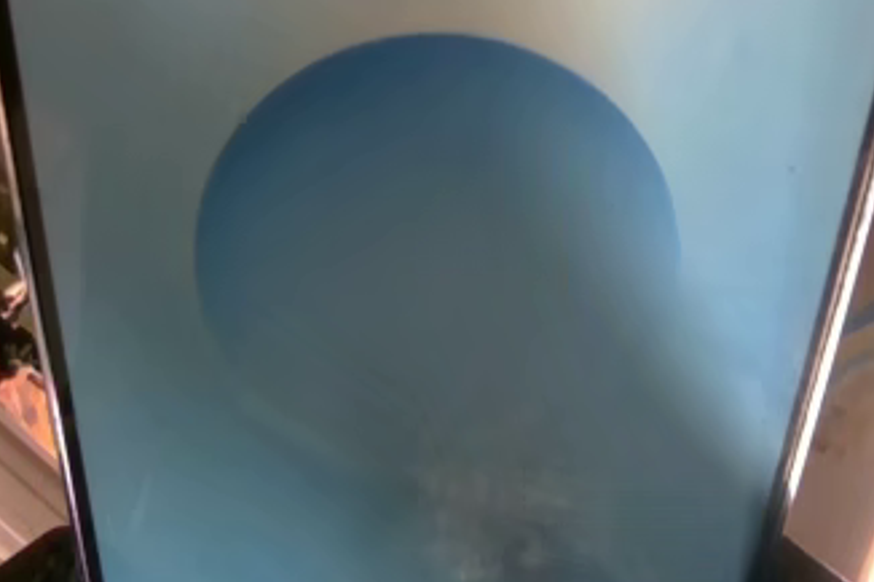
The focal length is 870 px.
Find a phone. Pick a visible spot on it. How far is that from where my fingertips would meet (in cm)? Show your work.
Where the fingertips would meet: pixel (411, 572), depth: about 9.5 cm
Phone: pixel (451, 38), depth: about 6.7 cm
Forward = object depth - fingertip depth = 6.7 - 9.5 = -2.8 cm
Right of the fingertips: about 0.3 cm
Down from the fingertips: about -5.1 cm
Straight-line distance = sqrt(forward^2 + right^2 + down^2) = sqrt((-2.8)^2 + 0.3^2 + (-5.1)^2) = 5.8 cm
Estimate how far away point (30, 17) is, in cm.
6.8
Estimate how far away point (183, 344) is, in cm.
7.9
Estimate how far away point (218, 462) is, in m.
0.084
